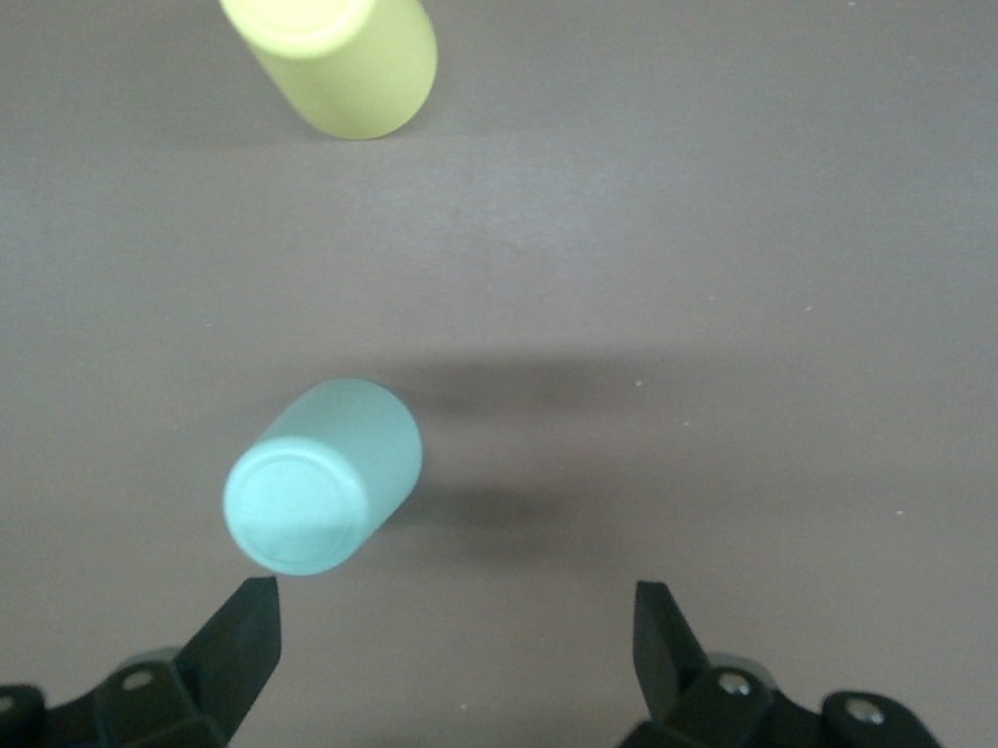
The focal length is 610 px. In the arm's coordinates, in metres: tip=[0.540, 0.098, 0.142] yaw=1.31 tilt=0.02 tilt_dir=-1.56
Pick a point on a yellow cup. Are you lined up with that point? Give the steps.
Yellow cup: at (351, 63)
Where the gripper would land: (485, 457)
Gap right in the image ≈ -0.044 m
Gap up in the image ≈ 0.167 m
Image right, in the arm's axes = (cos(yaw), sin(yaw)) = (cos(1.31), sin(1.31)) = (0.258, 0.966)
Image up, in the arm's axes = (-sin(yaw), cos(yaw)) = (-0.966, 0.258)
Move = gap right · image right + gap up · image up = -0.044 · (0.258, 0.966) + 0.167 · (-0.966, 0.258) = (-0.173, 0.001) m
Target = tip + move = (0.540, 0.098) + (-0.173, 0.001) = (0.367, 0.099) m
Length of the move = √((-0.173)² + 0.001²) = 0.173 m
Lined up (within 0.02 m)? 0.173 ≥ 0.02, so no
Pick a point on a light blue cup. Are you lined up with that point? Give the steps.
Light blue cup: at (334, 466)
Where the gripper would land: (485, 457)
Gap right in the image ≈ -0.053 m
Gap up in the image ≈ 0.019 m
Image right, in the arm's axes = (cos(yaw), sin(yaw)) = (cos(1.31), sin(1.31)) = (0.258, 0.966)
Image up, in the arm's axes = (-sin(yaw), cos(yaw)) = (-0.966, 0.258)
Move = gap right · image right + gap up · image up = -0.053 · (0.258, 0.966) + 0.019 · (-0.966, 0.258) = (-0.032, -0.046) m
Target = tip + move = (0.540, 0.098) + (-0.032, -0.046) = (0.508, 0.052) m
Length of the move = √((-0.032)² + (-0.046)²) = 0.056 m
Lined up (within 0.02 m)? 0.056 ≥ 0.02, so no
